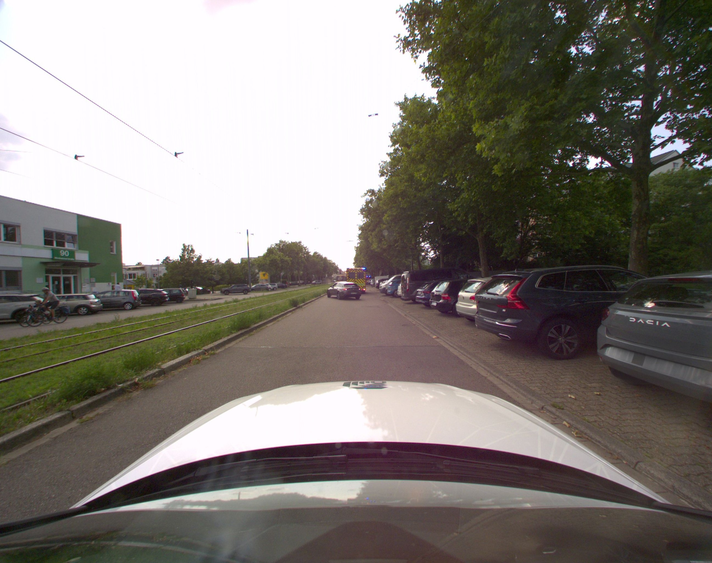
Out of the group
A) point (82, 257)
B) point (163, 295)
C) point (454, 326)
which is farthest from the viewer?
point (82, 257)

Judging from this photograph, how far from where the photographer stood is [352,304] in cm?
1695

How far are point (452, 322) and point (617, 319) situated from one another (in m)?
5.87

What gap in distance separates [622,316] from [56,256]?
39.8 m

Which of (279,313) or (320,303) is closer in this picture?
(279,313)

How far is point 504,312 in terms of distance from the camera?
5040mm

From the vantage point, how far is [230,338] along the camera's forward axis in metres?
6.87

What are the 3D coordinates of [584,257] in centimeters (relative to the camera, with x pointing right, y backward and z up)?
(2310, -2752, 228)

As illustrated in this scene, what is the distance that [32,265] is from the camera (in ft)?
78.8

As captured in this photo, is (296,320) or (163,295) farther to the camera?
(163,295)

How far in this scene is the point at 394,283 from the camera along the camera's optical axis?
22.8 metres

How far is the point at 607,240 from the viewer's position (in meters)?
27.3

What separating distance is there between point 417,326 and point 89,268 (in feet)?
124

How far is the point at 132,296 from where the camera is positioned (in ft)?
67.2

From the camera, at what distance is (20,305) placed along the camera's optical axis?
559 inches

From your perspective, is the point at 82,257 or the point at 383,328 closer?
the point at 383,328

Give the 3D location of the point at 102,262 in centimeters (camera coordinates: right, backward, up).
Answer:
(-2982, -3075, 201)

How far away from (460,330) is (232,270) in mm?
55812

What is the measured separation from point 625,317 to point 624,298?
0.30m

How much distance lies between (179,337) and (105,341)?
185 cm

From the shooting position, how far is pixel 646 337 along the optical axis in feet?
9.52

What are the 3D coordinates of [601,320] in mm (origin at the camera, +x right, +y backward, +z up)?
(3209, -3558, -540)

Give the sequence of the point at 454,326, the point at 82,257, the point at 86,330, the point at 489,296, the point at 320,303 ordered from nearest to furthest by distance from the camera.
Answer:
1. the point at 489,296
2. the point at 454,326
3. the point at 86,330
4. the point at 320,303
5. the point at 82,257
